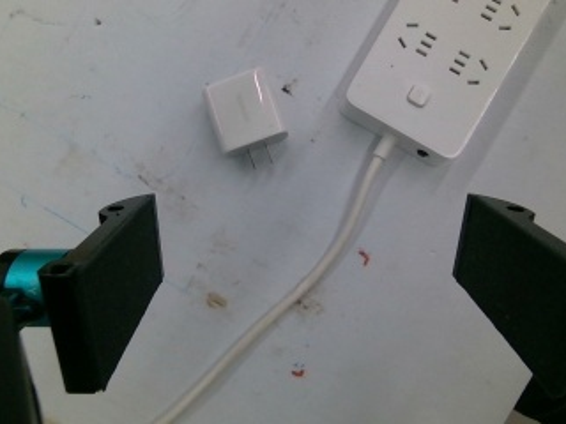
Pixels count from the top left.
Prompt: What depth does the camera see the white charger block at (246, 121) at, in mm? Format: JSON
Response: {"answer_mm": 258}

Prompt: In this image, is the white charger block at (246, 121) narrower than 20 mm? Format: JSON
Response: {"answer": false}

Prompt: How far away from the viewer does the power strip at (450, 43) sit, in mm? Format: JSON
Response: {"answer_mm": 252}

